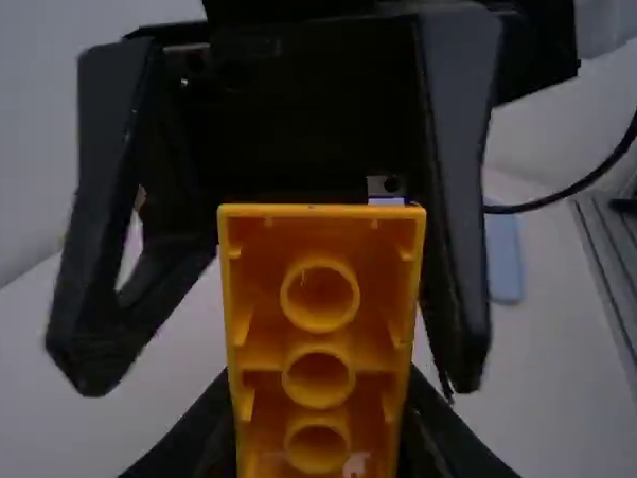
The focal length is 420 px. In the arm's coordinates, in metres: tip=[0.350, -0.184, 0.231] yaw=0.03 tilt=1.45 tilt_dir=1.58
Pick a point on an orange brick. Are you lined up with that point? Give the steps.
Orange brick: pixel (319, 340)
Spot straight below the gripper: (319, 383)
Error right in the picture ~ -0.003 m
Error up in the picture ~ -0.011 m, ignoring height (the point only appears above the landing spot because of the viewpoint)
Picture right, in the arm's axes = (cos(yaw), sin(yaw)) = (cos(0.03), sin(0.03)) = (1.000, 0.030)
Picture up, in the arm's axes = (-sin(yaw), cos(yaw)) = (-0.030, 1.000)
Move = error right * picture right + error up * picture up = -0.003 * (1.000, 0.030) + (-0.011) * (-0.030, 1.000) = (-0.003, -0.011) m
Target = tip + move = (0.350, -0.184) + (-0.003, -0.011) = (0.347, -0.195) m
Distance to move = sqrt((-0.003)**2 + (-0.011)**2) = 0.011 m
Lined up (within 0.02 m)? 0.011 < 0.02, so yes
